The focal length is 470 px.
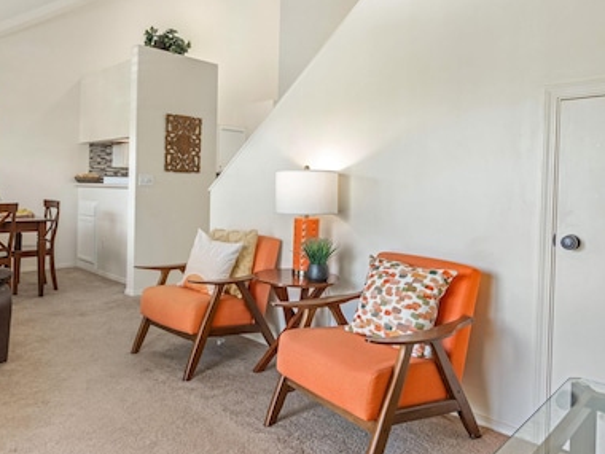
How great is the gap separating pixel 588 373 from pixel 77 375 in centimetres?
255

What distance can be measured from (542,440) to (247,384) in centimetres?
161

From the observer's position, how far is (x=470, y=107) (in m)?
2.34

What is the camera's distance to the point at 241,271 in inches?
121

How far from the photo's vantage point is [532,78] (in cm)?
216

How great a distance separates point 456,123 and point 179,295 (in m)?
1.84

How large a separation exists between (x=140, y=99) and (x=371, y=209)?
2900mm

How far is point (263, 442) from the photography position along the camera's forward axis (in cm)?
212

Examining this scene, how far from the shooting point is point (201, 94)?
5.08m

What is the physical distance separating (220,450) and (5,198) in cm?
457

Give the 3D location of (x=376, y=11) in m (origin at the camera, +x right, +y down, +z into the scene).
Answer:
(0.41, -1.22, 2.64)

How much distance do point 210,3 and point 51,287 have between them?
446 centimetres

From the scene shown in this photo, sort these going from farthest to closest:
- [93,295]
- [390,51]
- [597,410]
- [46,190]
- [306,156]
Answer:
[46,190] > [93,295] > [306,156] > [390,51] > [597,410]

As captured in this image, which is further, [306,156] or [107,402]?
[306,156]

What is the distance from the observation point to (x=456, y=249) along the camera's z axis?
2.42m

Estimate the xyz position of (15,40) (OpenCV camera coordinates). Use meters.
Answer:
(-3.29, -2.13, 5.04)

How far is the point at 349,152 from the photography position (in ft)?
9.28

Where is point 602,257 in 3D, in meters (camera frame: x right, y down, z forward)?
(1.21, 0.11, 2.05)

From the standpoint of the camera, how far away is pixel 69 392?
8.11ft

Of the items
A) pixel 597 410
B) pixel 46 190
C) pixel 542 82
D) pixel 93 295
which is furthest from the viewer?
pixel 46 190

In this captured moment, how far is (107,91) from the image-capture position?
5257 mm

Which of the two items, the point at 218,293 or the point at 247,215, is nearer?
the point at 218,293
